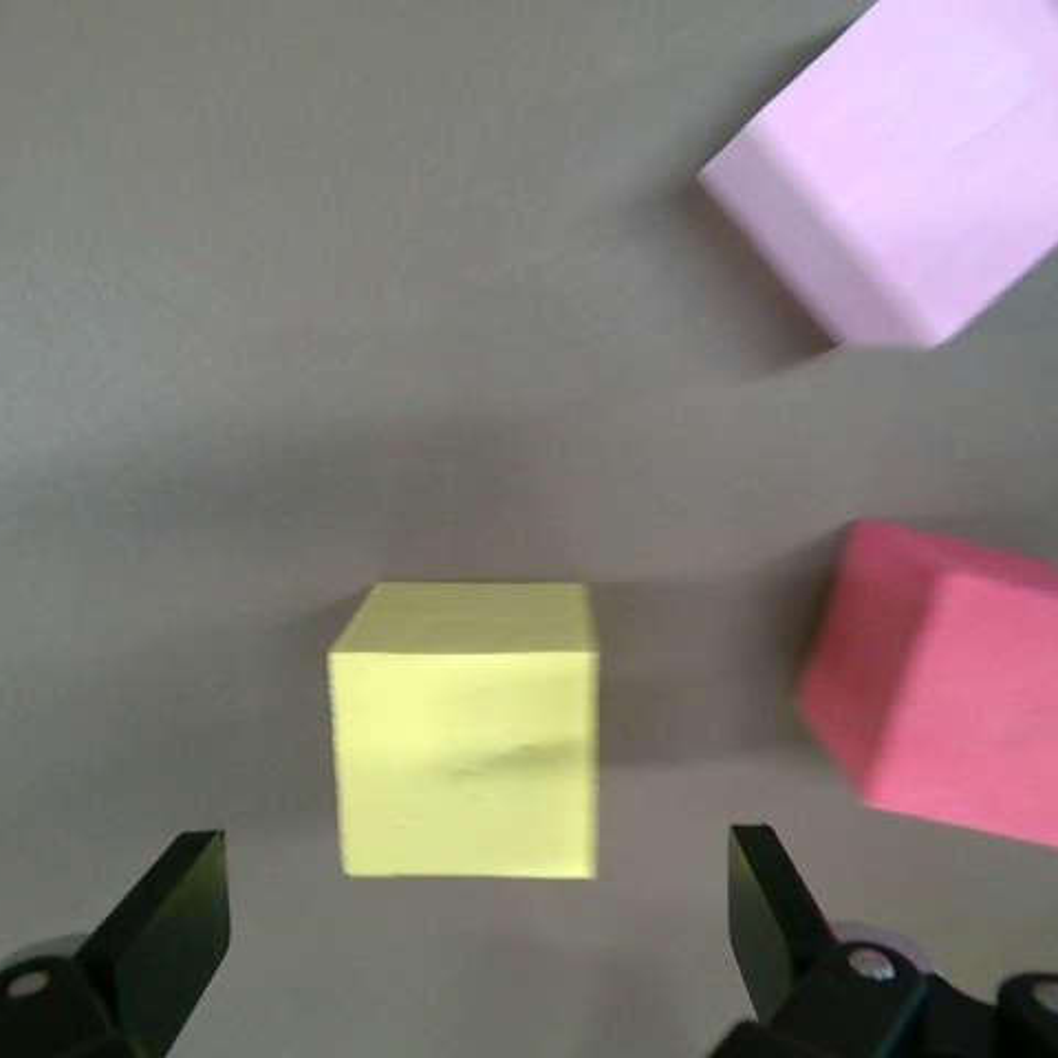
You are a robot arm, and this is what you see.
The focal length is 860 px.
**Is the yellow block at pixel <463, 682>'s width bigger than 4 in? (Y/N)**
N

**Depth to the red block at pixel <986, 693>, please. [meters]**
0.202 m

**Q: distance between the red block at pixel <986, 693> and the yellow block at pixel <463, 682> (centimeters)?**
12.4 cm

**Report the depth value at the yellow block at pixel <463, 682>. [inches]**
7.9 in

